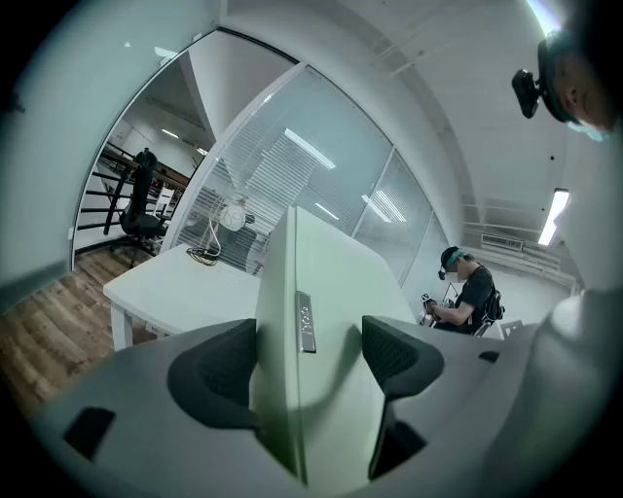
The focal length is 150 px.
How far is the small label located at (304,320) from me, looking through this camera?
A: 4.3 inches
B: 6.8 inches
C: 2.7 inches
C
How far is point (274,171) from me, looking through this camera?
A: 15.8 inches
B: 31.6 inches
B
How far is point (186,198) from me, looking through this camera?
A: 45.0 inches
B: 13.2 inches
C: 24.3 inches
C
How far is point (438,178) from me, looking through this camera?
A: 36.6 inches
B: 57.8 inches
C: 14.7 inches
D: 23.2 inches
B
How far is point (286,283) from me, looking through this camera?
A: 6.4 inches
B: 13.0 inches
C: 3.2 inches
C
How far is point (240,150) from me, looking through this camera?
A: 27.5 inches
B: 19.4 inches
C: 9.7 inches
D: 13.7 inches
A
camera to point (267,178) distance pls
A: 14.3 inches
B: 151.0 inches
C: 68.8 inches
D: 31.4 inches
D
